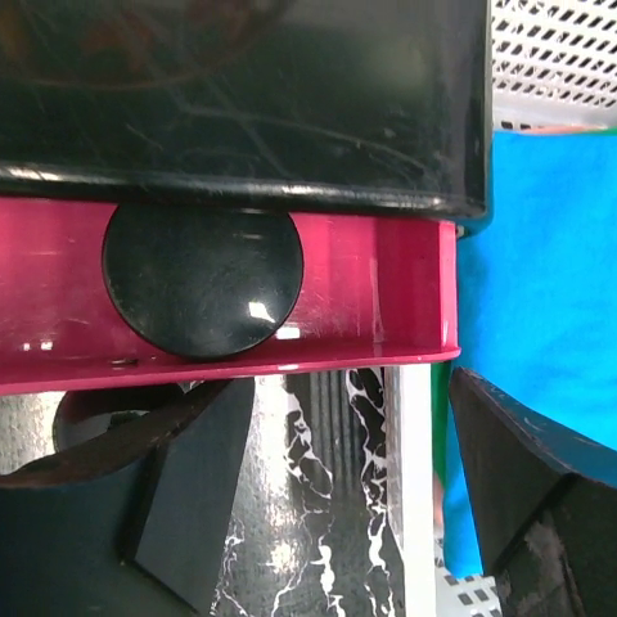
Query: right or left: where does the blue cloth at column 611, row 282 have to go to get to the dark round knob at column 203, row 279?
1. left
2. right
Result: 1
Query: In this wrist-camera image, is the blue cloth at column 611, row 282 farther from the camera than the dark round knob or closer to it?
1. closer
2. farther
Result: 2
